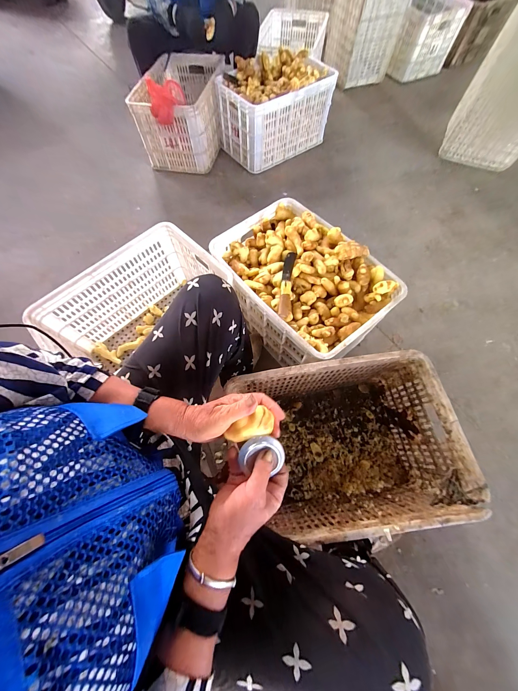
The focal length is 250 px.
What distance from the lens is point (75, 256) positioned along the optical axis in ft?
3.742

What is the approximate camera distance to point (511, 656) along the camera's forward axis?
1.973 feet

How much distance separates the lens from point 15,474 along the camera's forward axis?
0.178m

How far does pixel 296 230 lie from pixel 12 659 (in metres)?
0.888

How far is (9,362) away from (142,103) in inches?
57.55

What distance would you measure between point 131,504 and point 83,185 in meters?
1.662

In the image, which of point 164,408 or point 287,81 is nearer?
point 164,408

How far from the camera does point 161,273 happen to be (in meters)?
0.942

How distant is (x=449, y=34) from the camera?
5.436 feet

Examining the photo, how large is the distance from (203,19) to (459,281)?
1.661 metres

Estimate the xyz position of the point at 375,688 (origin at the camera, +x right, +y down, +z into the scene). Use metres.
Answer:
(0.129, 0.381, 0.272)

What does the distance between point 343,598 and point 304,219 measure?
884 millimetres

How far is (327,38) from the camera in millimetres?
1770

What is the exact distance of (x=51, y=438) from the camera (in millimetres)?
215

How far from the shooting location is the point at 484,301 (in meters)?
1.062

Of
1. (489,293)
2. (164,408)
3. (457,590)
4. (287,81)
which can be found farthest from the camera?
(287,81)

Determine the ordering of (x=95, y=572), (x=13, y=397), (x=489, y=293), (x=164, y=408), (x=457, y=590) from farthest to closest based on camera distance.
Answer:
(x=489, y=293) → (x=457, y=590) → (x=164, y=408) → (x=13, y=397) → (x=95, y=572)

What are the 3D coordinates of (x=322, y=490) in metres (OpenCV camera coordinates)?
(0.187, 0.438, 0.738)

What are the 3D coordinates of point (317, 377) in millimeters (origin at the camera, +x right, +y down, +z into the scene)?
(162, 92, 702)

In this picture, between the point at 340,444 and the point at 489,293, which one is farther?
the point at 489,293

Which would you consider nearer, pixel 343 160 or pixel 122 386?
pixel 122 386

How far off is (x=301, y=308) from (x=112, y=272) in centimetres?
61.3

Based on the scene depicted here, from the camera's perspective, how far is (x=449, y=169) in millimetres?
1406
